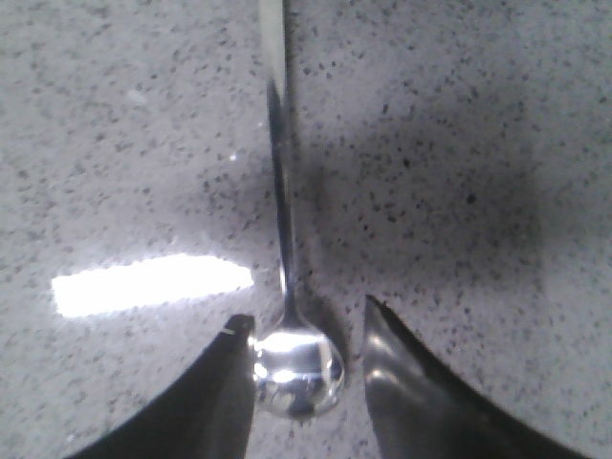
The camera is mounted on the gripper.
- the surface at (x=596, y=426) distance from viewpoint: 18.5 cm.
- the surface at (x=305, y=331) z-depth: 17.6 cm.
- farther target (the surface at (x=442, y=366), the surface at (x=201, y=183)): The surface at (x=201, y=183).
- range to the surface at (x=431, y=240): 17.4 cm.
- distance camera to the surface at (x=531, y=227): 17.3 cm.
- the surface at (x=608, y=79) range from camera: 16.5 cm.
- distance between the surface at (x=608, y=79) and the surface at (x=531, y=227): 5.7 cm.
